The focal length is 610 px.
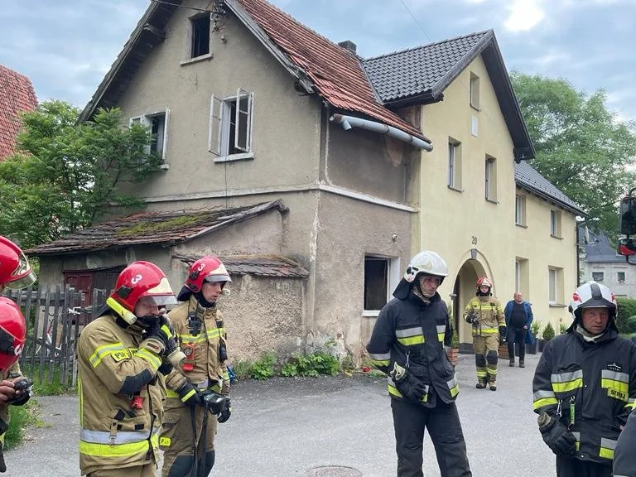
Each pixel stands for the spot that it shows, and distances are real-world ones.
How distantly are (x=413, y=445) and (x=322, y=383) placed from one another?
6.60m

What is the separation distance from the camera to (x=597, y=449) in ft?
11.3

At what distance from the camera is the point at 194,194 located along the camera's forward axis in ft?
44.2

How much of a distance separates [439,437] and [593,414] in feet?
4.16

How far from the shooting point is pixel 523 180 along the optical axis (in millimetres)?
20524

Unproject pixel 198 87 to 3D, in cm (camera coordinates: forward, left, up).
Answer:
(1387, 273, 345)

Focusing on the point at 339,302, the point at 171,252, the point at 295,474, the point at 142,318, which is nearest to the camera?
the point at 142,318

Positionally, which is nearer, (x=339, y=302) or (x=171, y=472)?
(x=171, y=472)

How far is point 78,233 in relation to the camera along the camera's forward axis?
12790 mm

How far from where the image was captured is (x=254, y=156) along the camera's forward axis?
1276 cm

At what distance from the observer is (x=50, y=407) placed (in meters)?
8.18

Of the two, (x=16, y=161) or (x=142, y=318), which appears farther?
(x=16, y=161)

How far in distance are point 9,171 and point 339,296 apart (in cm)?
806

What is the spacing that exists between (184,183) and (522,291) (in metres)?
12.6

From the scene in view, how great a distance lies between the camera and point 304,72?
11810 millimetres

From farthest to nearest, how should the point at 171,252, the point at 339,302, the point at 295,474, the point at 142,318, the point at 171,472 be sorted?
1. the point at 339,302
2. the point at 171,252
3. the point at 295,474
4. the point at 171,472
5. the point at 142,318

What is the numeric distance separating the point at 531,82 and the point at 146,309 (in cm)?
3764

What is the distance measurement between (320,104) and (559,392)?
9209mm

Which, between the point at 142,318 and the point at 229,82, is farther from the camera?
the point at 229,82

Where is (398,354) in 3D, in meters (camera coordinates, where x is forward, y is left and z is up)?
(4.68, -0.62, -0.89)

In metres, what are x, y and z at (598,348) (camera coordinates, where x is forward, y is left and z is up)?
(3.66, -1.68, -0.66)

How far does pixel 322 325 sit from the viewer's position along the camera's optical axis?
39.4 ft

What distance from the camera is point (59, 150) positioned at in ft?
42.6
